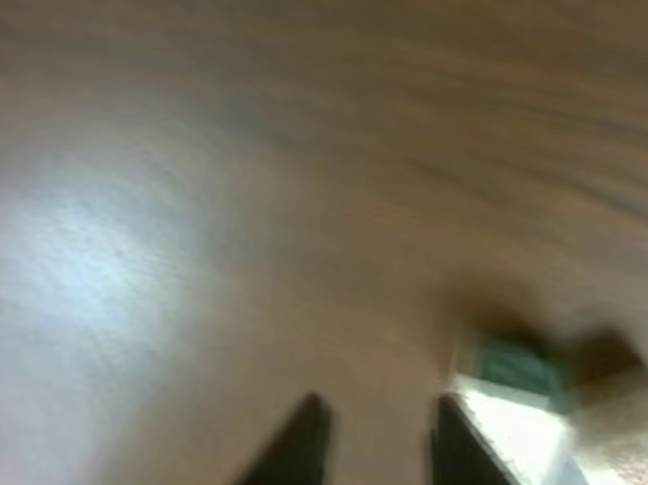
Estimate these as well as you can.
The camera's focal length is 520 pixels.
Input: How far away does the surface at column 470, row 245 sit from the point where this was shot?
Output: approximately 160 mm
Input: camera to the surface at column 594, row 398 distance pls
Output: approximately 158 mm
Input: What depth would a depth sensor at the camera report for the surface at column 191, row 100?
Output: approximately 175 mm
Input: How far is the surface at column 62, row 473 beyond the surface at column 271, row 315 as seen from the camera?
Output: approximately 75 mm
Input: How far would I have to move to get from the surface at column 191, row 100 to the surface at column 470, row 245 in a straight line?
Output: approximately 103 mm
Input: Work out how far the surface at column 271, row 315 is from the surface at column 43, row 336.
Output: approximately 113 mm
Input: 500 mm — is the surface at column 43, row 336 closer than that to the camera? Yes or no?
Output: yes
